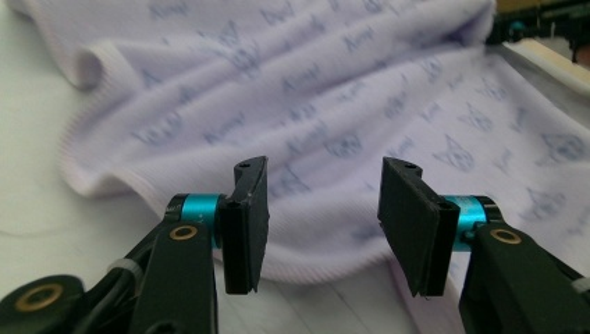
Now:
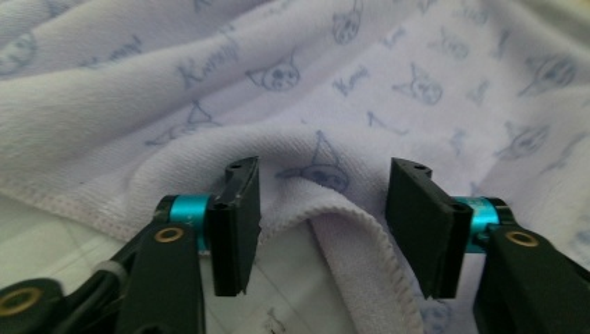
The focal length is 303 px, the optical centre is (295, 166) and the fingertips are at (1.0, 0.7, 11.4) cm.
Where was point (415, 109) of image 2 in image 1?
[452, 175]
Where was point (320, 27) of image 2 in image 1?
[379, 108]
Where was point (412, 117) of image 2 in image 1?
[451, 182]
